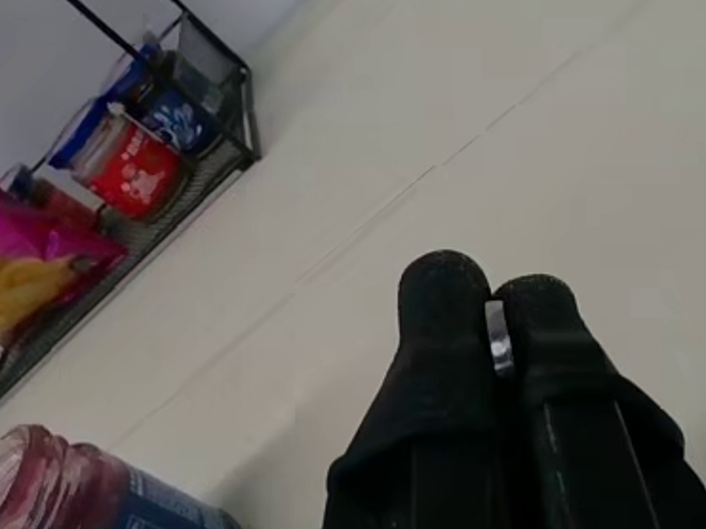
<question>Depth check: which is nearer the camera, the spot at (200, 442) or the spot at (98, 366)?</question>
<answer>The spot at (200, 442)</answer>
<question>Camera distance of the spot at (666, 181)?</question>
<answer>22.3 cm</answer>
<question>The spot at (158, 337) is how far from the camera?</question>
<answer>42.7 cm</answer>
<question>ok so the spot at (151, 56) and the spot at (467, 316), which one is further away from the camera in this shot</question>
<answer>The spot at (151, 56)</answer>
